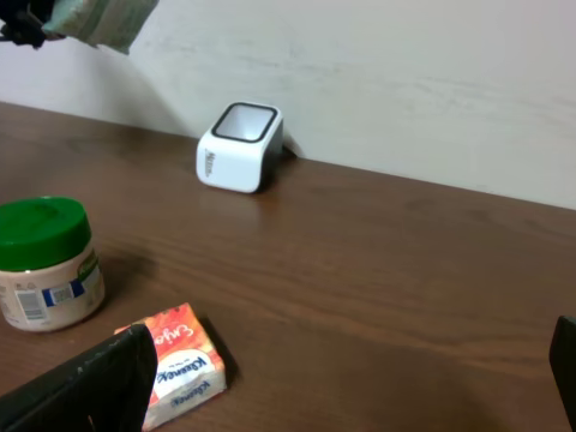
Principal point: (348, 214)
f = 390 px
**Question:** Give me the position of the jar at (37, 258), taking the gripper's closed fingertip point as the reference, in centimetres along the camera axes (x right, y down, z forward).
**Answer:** (-20.4, -0.6, 15.9)

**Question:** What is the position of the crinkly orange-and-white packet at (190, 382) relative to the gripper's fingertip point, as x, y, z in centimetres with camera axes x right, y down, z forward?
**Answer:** (-9.6, 6.7, 14.1)

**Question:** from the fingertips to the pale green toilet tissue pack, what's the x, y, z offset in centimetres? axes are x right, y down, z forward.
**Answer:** (-24.7, -22.7, 29.0)

